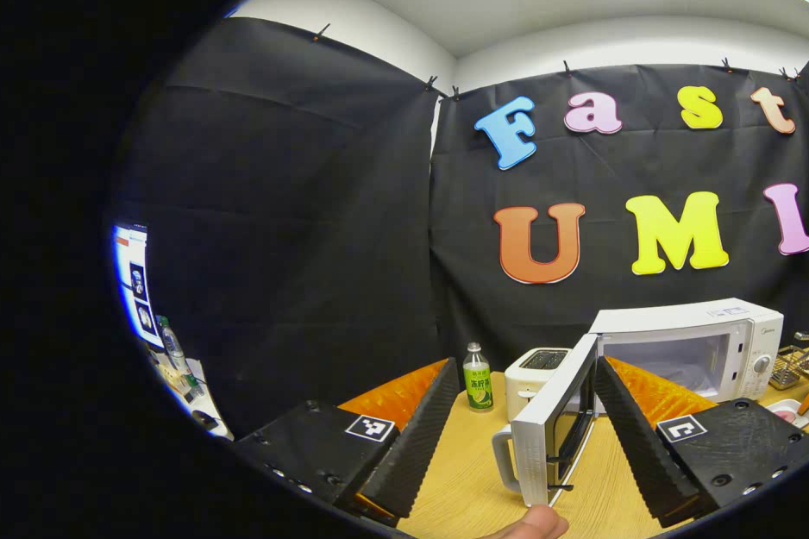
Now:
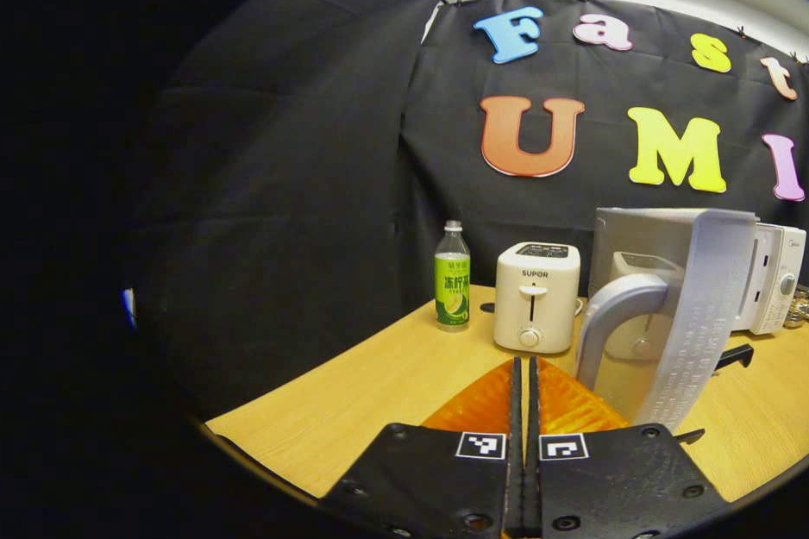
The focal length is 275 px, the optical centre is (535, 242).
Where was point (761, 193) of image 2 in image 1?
[765, 255]
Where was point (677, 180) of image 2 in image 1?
[678, 264]
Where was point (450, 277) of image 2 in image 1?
[475, 380]
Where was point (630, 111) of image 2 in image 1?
[628, 203]
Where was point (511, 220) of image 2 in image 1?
[534, 322]
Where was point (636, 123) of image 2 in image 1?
[635, 215]
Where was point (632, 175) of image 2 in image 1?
[635, 269]
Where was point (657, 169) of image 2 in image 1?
[658, 258]
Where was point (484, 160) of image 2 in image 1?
[504, 272]
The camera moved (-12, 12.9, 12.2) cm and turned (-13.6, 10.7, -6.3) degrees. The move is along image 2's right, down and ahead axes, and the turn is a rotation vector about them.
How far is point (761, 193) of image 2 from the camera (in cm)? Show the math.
Match in image 1: (765, 255)
Lens distortion: too large to triangulate
Depth by eye ≈ 65.5 cm
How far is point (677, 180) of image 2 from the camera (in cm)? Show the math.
Match in image 1: (678, 264)
Lens distortion: too large to triangulate
Depth by eye ≈ 71.3 cm
